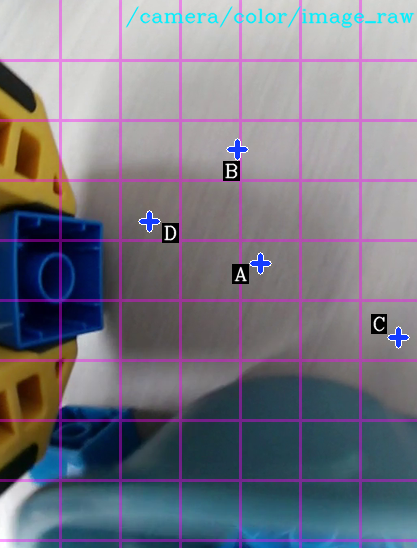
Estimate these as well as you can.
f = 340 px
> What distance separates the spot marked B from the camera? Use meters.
0.087 metres
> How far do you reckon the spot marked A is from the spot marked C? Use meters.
0.044 metres
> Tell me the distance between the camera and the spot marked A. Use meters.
0.089 metres
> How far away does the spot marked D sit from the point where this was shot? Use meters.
0.097 metres
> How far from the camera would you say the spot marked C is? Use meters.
0.081 metres
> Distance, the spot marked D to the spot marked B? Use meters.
0.032 metres
